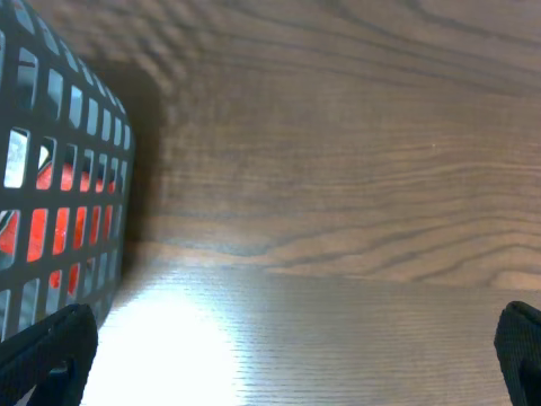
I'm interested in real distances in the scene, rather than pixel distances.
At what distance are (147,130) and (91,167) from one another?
4.74 inches

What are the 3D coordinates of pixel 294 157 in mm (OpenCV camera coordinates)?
(24, -44, 351)

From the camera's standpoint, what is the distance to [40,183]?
0.194 metres

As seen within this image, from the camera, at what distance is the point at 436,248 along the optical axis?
345mm

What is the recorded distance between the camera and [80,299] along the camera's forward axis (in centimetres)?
25.6

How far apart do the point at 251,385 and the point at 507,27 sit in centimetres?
43.1

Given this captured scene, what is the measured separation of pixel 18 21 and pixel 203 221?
0.219 m

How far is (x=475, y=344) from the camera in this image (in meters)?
0.342

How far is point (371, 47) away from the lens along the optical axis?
0.348 meters

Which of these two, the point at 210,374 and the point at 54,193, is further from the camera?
the point at 210,374

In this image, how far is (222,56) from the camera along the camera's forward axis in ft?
1.163

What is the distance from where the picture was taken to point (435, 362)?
1.128ft

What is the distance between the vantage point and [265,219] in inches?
13.84

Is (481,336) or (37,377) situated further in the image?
(481,336)

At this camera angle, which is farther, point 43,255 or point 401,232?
point 401,232

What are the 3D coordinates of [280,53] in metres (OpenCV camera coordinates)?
(0.010, -0.144, 0.352)

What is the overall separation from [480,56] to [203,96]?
27.5 centimetres
